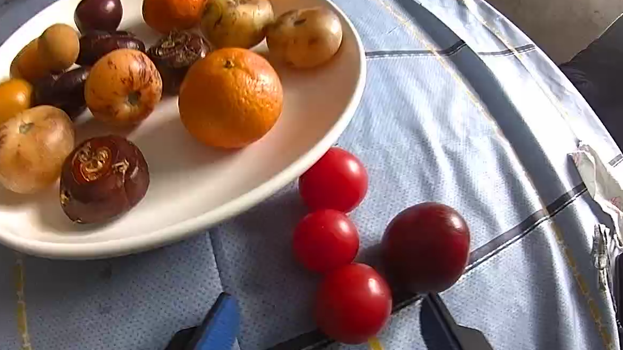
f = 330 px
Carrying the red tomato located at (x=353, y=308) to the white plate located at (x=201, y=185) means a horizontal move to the left in the frame.
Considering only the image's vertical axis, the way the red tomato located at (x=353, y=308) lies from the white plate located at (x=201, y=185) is down.
